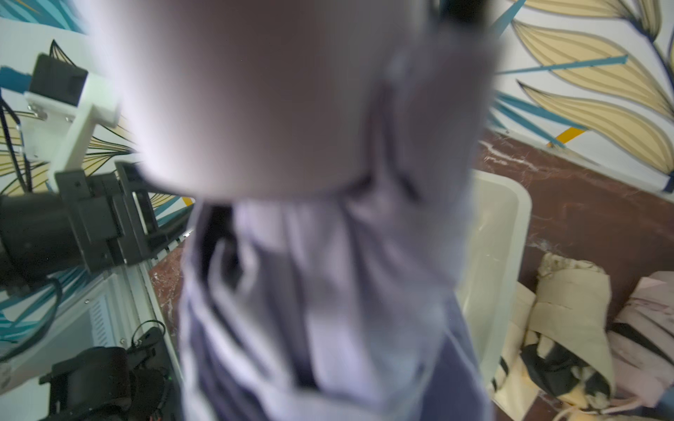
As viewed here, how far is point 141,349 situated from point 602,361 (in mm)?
647

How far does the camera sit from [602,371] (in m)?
0.24

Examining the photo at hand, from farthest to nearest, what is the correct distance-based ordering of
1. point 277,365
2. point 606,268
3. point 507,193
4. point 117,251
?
point 606,268, point 507,193, point 117,251, point 277,365

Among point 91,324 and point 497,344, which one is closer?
point 497,344

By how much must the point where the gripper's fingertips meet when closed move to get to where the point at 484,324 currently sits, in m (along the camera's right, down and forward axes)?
(0.150, 0.057, 0.137)

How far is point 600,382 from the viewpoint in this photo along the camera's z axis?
24.1 cm

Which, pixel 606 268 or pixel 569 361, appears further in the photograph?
pixel 606 268

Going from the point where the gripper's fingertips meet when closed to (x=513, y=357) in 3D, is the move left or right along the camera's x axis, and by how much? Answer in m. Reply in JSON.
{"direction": "right", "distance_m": 0.216}

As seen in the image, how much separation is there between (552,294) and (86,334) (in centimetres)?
79.3

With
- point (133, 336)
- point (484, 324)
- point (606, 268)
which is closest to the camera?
point (484, 324)

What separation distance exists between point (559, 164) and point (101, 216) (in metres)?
0.62

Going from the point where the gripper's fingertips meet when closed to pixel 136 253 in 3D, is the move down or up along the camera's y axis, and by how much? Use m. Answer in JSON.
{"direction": "up", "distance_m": 0.021}

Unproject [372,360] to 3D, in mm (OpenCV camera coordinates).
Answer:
(11, 37, 61)

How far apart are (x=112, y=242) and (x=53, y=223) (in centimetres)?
3.8

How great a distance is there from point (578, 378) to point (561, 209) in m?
0.24

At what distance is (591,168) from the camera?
410mm

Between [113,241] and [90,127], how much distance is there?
0.09m

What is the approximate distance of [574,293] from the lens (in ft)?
0.91

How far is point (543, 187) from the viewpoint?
0.41 m

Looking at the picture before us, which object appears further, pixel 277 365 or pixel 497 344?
pixel 497 344

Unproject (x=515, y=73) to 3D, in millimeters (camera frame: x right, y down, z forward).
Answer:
(333, -227, 427)

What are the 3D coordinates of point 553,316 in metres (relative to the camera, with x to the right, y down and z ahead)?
(0.258, 0.119, 0.274)

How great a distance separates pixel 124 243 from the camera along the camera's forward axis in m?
0.16

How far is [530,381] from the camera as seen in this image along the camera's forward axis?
0.28 m

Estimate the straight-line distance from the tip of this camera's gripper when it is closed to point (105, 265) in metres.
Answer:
0.16

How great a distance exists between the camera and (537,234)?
14.68 inches

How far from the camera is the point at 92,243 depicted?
0.15 m
